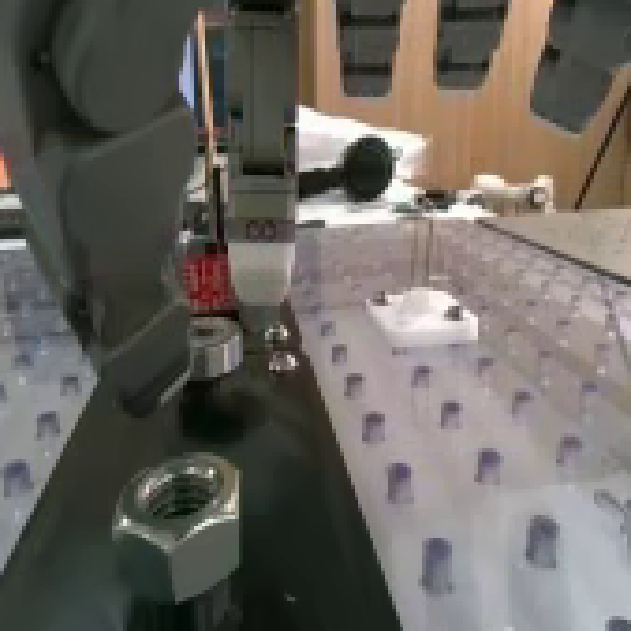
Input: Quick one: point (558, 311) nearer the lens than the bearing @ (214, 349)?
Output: no
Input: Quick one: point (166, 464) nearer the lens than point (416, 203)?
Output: yes
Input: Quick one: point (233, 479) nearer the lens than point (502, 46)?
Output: yes
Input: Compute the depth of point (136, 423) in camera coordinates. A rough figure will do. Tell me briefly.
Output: The depth is 14 cm.
